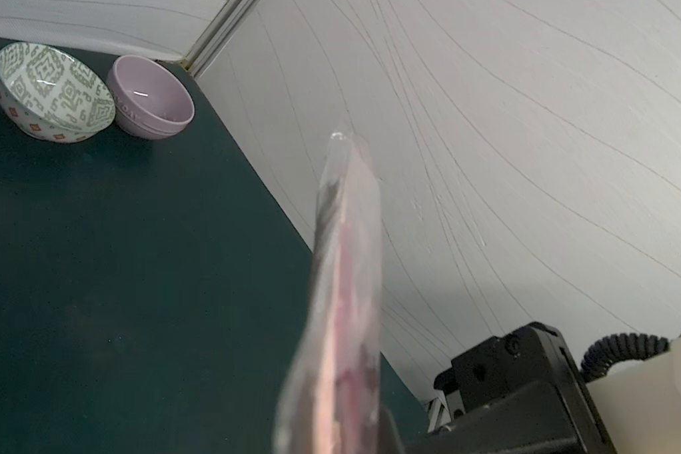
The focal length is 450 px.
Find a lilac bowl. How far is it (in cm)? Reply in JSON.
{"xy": [164, 120], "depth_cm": 56.8}
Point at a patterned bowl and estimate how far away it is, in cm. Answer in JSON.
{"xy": [53, 95], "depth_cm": 48.0}
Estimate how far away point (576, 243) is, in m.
0.668
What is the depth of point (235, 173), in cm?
73.1
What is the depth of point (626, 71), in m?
0.619
